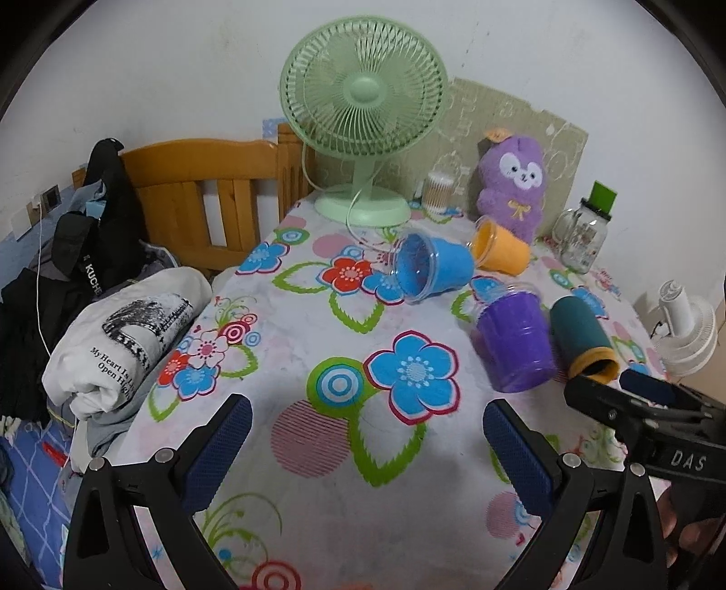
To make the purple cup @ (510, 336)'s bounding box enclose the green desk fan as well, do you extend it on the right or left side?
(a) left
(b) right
a
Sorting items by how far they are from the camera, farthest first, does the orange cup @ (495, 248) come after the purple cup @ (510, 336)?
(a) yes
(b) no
b
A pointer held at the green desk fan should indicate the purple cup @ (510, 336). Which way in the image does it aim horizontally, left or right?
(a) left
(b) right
b
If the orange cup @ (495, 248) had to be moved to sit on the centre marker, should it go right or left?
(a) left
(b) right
a
